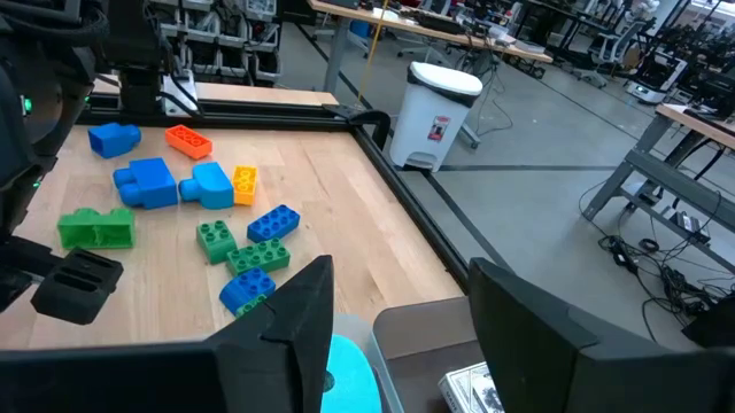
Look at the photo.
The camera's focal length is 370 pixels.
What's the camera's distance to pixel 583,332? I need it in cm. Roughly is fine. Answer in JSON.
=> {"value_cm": 6}
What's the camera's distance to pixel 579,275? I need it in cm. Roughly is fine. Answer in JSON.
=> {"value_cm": 201}
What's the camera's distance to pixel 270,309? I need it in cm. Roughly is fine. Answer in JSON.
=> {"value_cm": 7}
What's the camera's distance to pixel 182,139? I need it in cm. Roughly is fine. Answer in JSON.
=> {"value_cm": 55}
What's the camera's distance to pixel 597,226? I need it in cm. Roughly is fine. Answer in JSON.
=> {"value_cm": 249}
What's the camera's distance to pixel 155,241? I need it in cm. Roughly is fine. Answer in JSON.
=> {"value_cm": 42}
